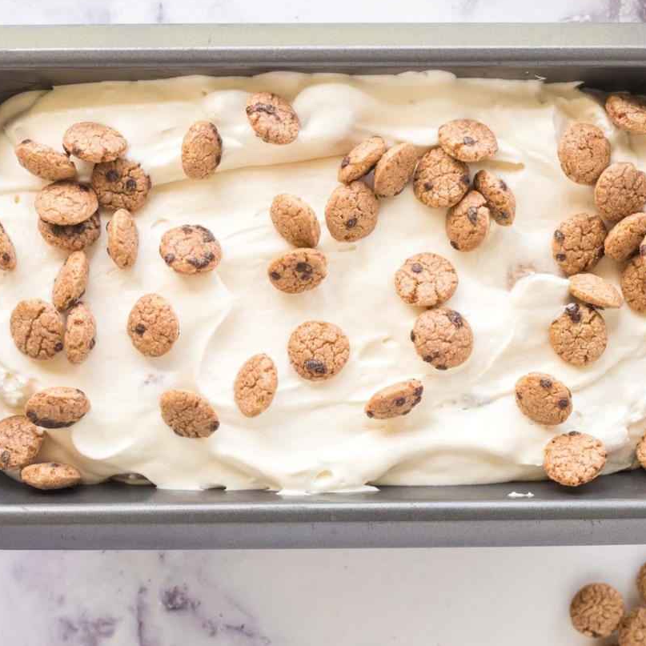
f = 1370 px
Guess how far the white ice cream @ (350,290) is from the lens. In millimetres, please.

Close to 412 mm.

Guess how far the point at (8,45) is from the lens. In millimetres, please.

Close to 390 mm.

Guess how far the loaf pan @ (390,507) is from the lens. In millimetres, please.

Close to 387 mm.

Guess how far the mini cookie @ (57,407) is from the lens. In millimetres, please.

Close to 398 mm.

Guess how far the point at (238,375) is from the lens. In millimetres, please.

Close to 404 mm.

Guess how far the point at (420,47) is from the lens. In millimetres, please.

Close to 386 mm.

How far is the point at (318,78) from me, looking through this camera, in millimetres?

The depth is 401 mm.

